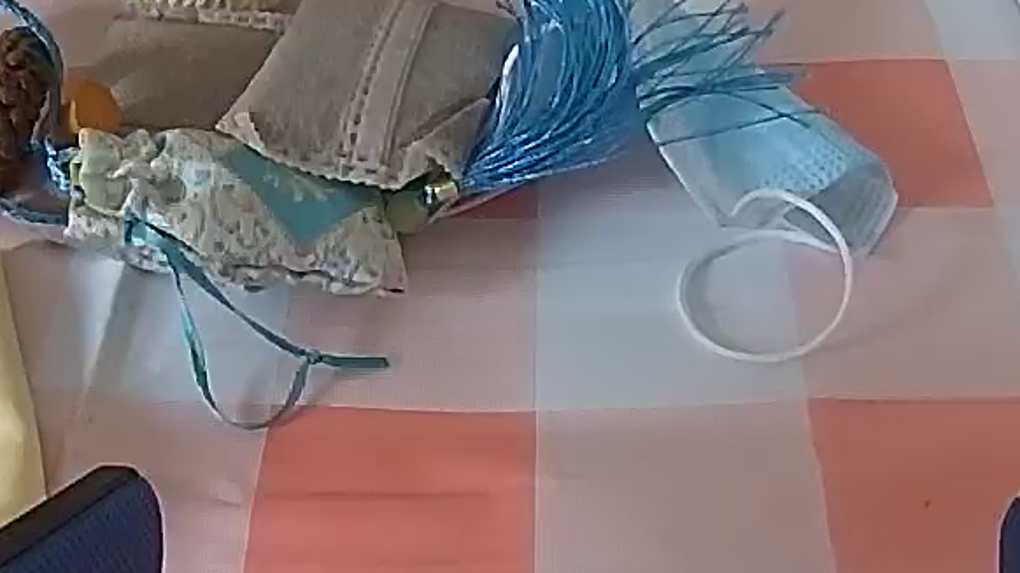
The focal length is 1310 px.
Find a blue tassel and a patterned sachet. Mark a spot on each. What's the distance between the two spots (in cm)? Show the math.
Blue tassel: pixel (595, 35), depth ≈ 28.9 cm
Patterned sachet: pixel (240, 211), depth ≈ 25.9 cm
Gap in the image plane ≈ 8.1 cm
Depth gap = 28.9 − 25.9 = 3.0 cm
Total distance = √(gap in the image plane² + depth gap²) = √(8.1² + 3.0²) = 8.6 cm
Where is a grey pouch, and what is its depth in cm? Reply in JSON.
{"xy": [367, 77], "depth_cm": 29.2}
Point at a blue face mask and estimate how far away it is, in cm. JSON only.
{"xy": [775, 176], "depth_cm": 28.5}
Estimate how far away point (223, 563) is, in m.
0.229
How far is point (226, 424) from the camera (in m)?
0.253
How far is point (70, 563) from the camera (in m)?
0.115
